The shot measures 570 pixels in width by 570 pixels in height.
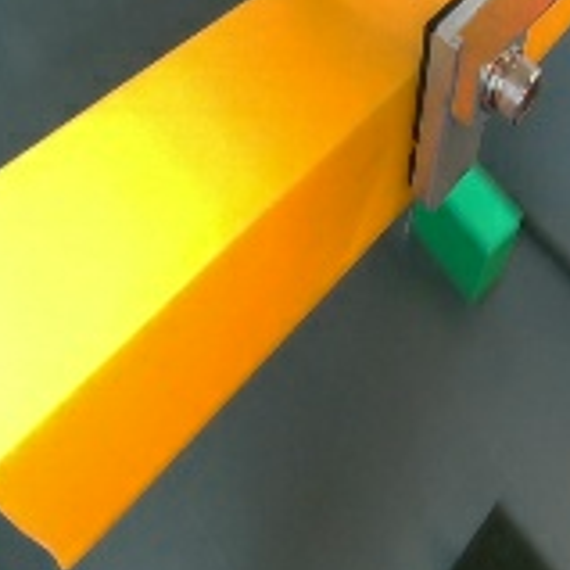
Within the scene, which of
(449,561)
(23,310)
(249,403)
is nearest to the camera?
(23,310)

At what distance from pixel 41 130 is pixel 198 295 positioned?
298 mm

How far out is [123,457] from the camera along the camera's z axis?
0.115 meters

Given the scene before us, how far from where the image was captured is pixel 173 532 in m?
0.312

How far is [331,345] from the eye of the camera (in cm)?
35.3

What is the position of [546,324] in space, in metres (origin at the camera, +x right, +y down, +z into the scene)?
(0.170, 0.020, 0.353)

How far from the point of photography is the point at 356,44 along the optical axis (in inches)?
5.12

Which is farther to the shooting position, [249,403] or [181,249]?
[249,403]

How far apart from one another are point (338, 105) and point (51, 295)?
0.063m

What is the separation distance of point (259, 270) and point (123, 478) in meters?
0.042

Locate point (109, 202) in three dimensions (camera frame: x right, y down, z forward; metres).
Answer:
(-0.034, -0.012, 0.112)

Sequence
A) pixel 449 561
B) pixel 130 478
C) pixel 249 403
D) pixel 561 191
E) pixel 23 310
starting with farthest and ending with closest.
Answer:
pixel 561 191 > pixel 249 403 > pixel 449 561 > pixel 130 478 > pixel 23 310

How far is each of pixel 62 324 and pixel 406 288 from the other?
11.52 inches

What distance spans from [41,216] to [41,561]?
0.791ft

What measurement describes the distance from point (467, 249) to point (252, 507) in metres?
0.170

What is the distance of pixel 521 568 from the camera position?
0.266 m

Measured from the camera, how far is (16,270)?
0.346ft

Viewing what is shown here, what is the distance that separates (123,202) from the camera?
0.365ft

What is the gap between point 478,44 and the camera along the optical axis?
4.49 inches

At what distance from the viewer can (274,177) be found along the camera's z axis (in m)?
0.112

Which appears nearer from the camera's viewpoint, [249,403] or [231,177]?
[231,177]

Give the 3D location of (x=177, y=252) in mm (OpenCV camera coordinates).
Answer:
(-19, -5, 105)

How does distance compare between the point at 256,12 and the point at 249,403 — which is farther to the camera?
the point at 249,403
